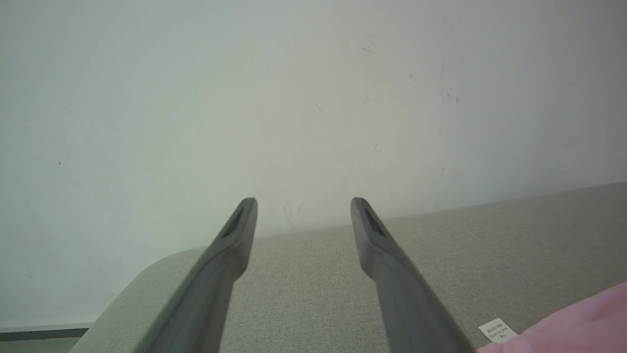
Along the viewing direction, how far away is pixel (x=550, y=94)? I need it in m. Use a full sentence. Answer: The camera is separated from pixel (x=550, y=94) by 0.519 m.
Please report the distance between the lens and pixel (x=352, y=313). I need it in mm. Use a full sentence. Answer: The distance between the lens and pixel (x=352, y=313) is 269 mm.
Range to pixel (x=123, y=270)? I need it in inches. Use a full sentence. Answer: Looking through the camera, pixel (x=123, y=270) is about 26.7 in away.
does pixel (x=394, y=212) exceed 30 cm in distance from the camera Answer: Yep.
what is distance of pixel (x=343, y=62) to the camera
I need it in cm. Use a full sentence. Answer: Pixel (x=343, y=62) is at a depth of 50.0 cm.
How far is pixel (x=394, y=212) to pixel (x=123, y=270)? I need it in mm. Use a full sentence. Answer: The distance of pixel (x=394, y=212) from pixel (x=123, y=270) is about 771 mm.
